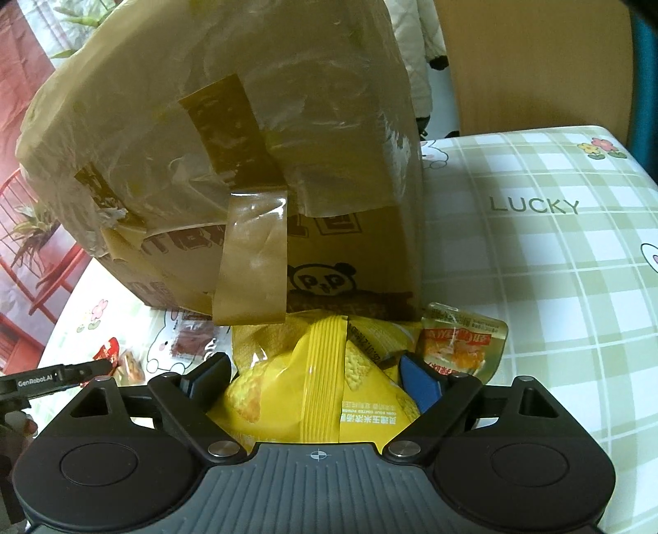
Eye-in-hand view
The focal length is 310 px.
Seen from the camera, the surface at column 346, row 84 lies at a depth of 85mm.
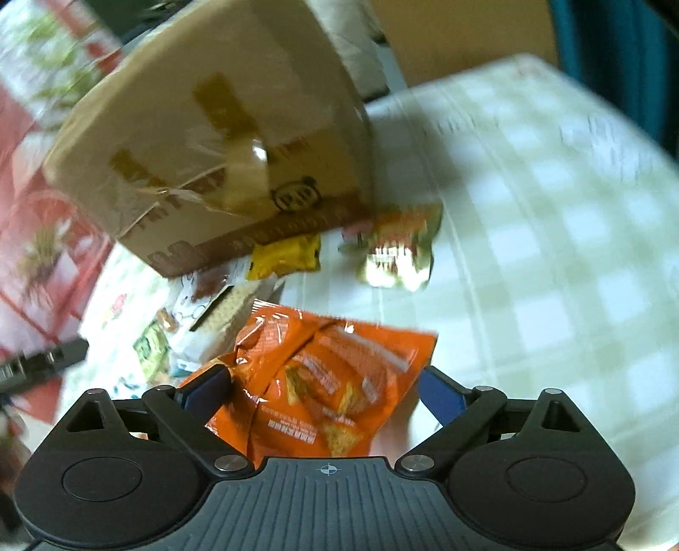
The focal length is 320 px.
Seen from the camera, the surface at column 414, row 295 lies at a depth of 221mm.
